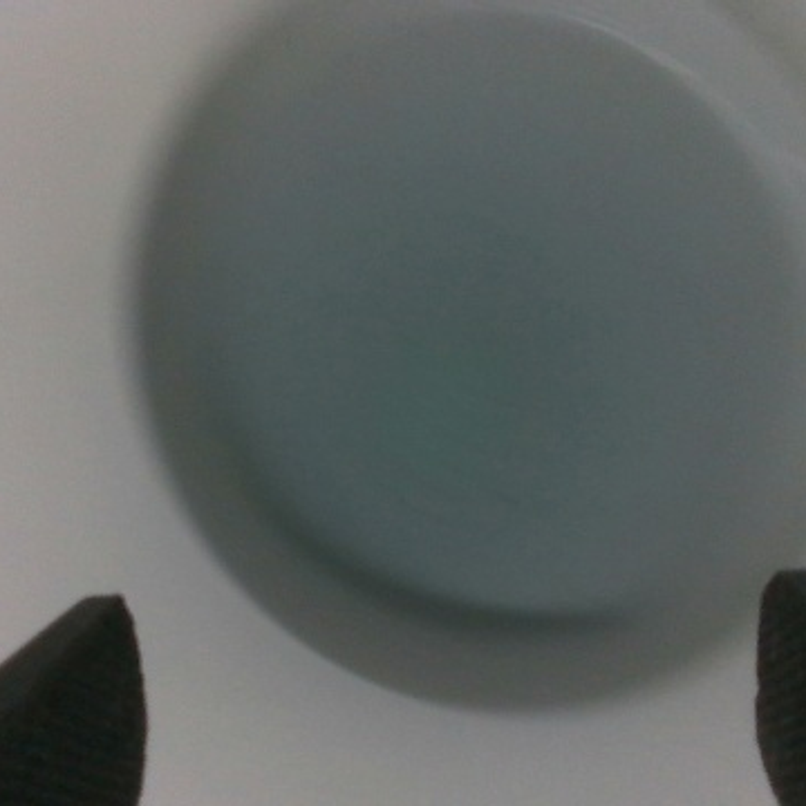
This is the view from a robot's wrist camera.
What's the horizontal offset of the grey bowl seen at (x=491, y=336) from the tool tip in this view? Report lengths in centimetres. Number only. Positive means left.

-1.3

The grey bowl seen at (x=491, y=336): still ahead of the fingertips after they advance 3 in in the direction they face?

yep

